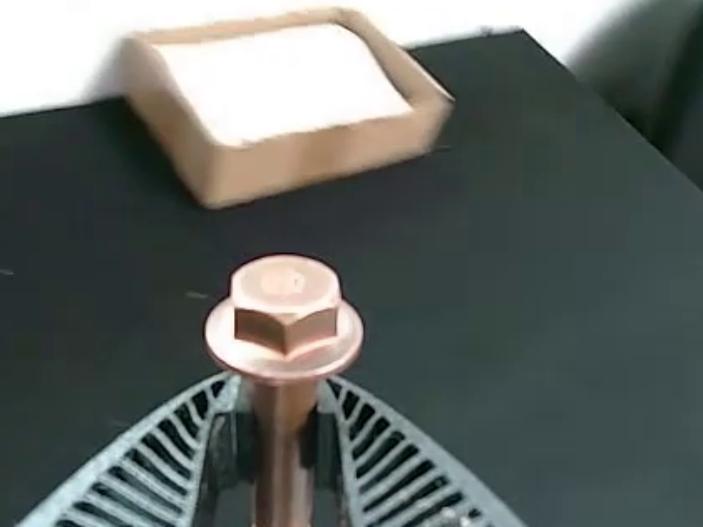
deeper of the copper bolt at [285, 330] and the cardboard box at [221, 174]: cardboard box
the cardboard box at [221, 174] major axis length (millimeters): 204
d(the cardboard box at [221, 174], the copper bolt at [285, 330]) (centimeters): 36
